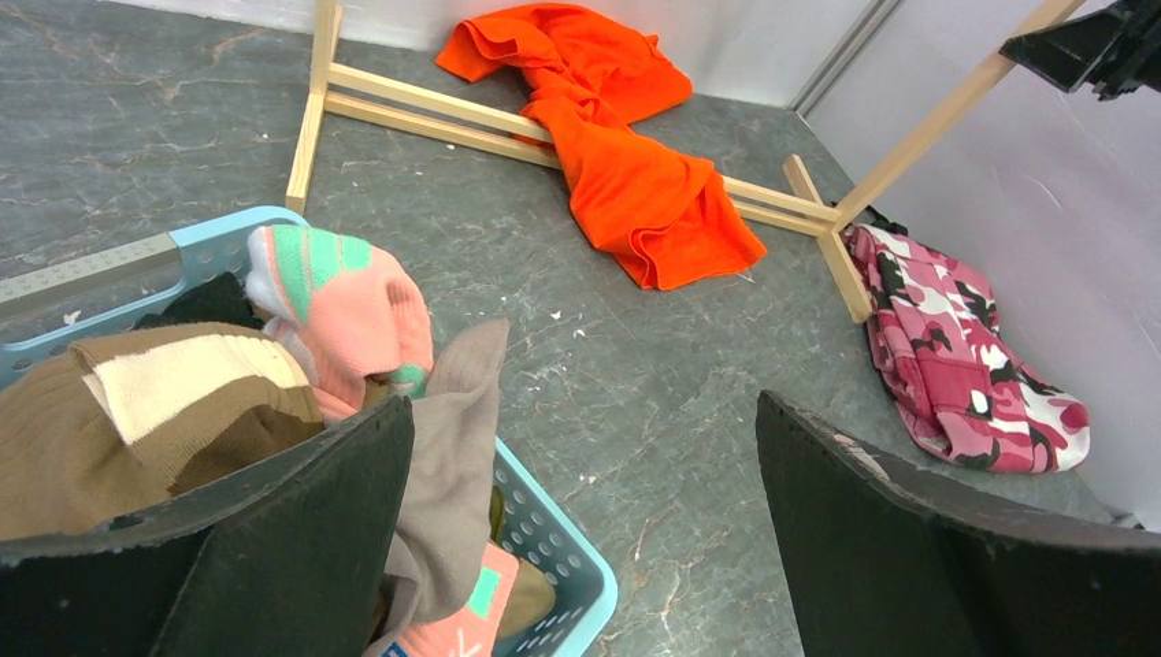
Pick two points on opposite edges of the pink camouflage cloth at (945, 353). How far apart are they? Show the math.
Actual size ≈ 33.7 cm
Opposite edges: (849, 229), (1037, 473)
Size in the image = √((1037 - 849)² + (473 - 229)²) = 308 px
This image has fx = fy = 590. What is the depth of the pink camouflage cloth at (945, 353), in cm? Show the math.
Distance from the camera = focal length × actual size / size in the image = 590 × 33.7 / 308 = 64.6 cm
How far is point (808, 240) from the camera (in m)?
0.743
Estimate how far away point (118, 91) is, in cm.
44.2
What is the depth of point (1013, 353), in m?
0.777
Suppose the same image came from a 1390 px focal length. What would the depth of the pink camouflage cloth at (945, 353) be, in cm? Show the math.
Distance from the camera = focal length × actual size / size in the image = 1390 × 33.7 / 308 = 152.1 cm
